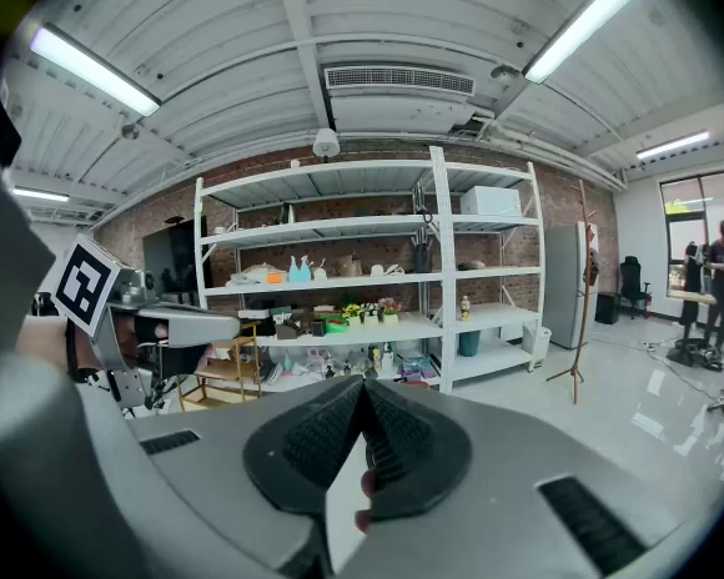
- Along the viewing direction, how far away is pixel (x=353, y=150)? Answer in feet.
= 5.8
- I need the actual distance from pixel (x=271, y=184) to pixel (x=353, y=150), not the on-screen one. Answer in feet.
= 3.3
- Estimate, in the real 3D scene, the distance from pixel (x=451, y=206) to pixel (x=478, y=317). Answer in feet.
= 3.9
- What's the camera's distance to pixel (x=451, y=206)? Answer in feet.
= 6.0
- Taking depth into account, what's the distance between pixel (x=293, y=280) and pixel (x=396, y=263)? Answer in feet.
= 3.4
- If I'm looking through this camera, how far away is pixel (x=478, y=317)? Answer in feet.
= 4.9
